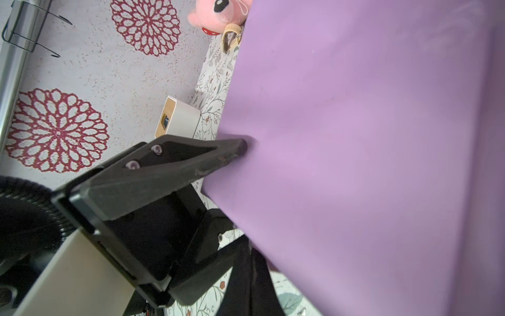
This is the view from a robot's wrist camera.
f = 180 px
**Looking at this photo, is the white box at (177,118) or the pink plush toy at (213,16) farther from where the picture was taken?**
white box

